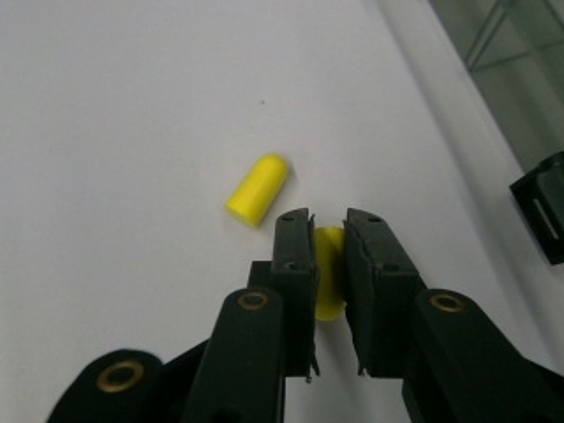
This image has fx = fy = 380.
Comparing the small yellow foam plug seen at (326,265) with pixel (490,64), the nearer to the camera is the small yellow foam plug seen at (326,265).
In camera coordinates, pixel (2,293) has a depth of 12.8 cm.
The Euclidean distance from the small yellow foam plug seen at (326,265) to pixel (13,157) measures 12.7 cm.
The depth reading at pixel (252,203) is 11.7 cm.
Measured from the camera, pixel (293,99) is 14.0 cm away.
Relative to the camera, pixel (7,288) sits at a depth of 12.8 cm.
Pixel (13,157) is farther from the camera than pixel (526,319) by 3.2 cm.
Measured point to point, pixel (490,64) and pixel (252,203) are 9.8 cm apart.
